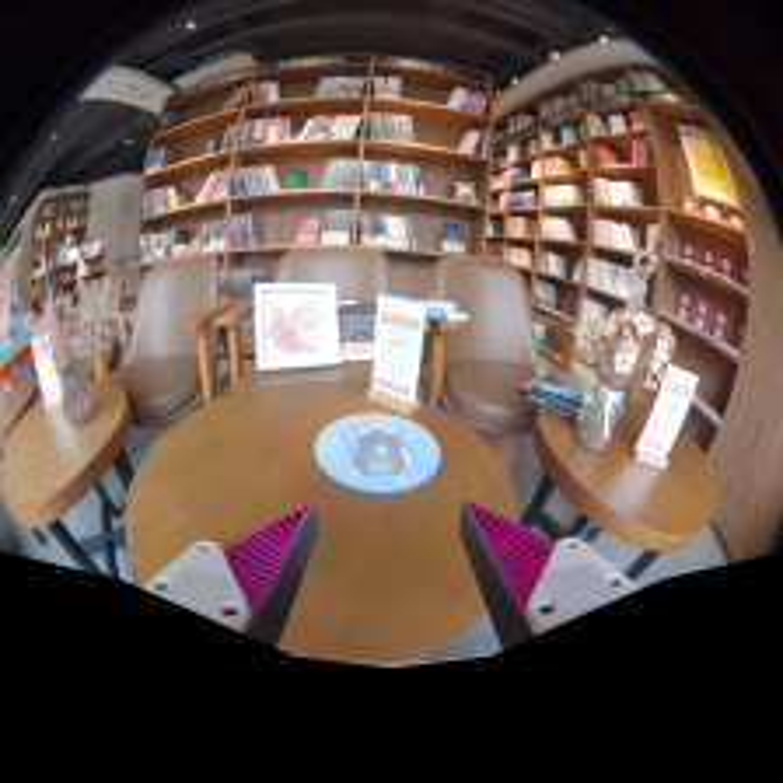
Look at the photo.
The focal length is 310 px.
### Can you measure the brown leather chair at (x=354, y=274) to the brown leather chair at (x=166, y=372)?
80.6 cm

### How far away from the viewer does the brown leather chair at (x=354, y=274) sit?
111.3 cm

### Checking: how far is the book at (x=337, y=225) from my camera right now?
173.3 cm

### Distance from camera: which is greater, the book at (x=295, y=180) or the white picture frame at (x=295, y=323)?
the book

